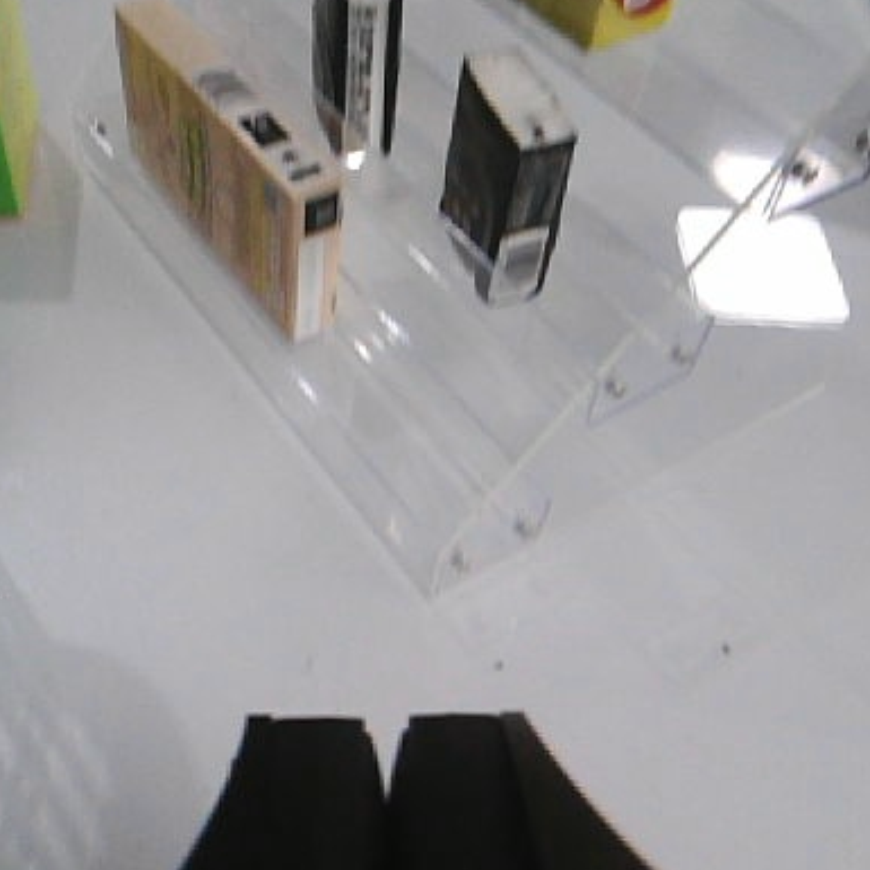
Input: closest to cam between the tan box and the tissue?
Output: The tissue
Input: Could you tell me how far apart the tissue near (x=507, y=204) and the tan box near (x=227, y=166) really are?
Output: 5.6 in
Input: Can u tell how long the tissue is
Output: 3.2 in
